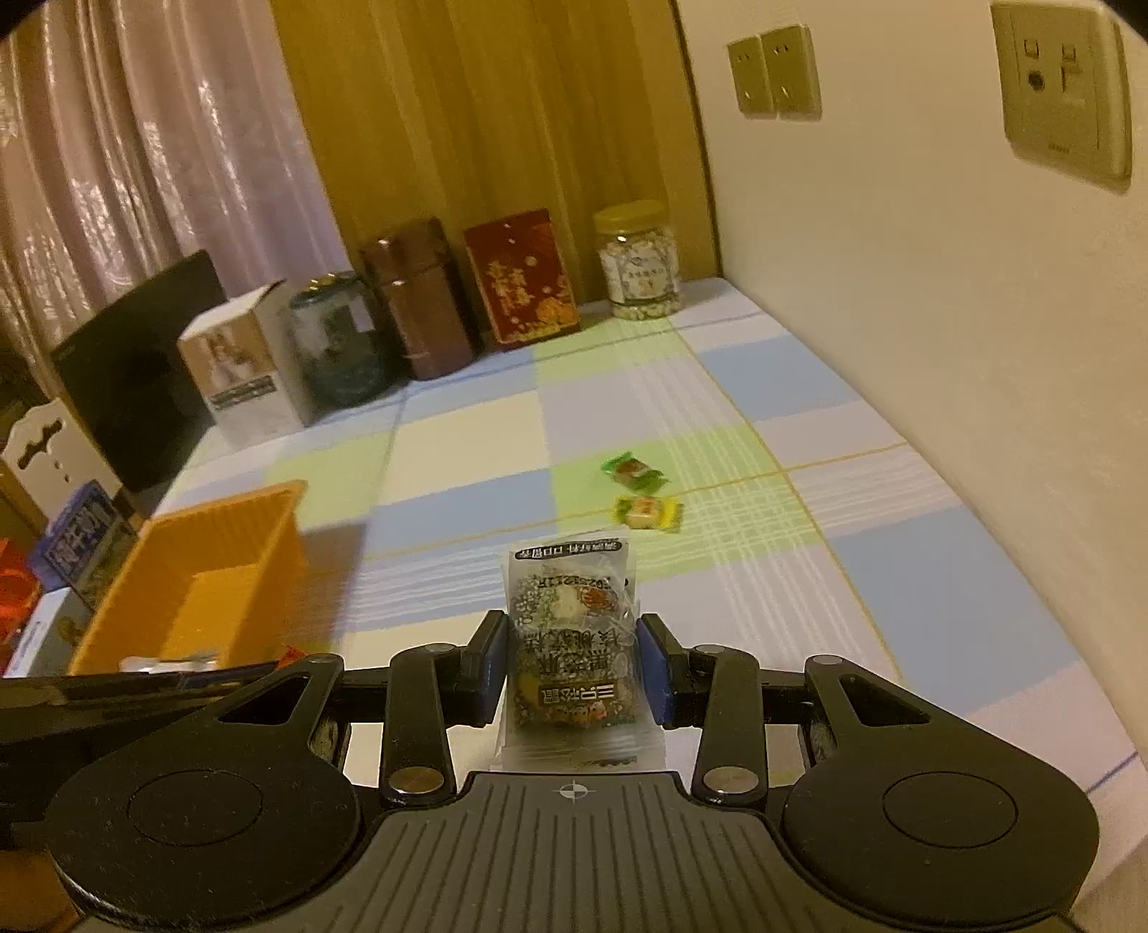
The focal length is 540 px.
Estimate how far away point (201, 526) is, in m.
0.43
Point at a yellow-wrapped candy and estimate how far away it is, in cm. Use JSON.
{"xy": [648, 512], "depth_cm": 37.7}
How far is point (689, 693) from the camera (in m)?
0.09
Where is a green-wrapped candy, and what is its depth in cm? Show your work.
Position in the image: (632, 469)
Endpoints: (610, 459), (659, 490)
Apparent size = sqrt((659 - 610)**2 + (490 - 459)**2) = 58 px
Actual size ~ 4.5 cm
Depth = focal length * actual size / apparent size = 540 * 4.5 / 58 = 41.9 cm
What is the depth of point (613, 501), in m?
0.41
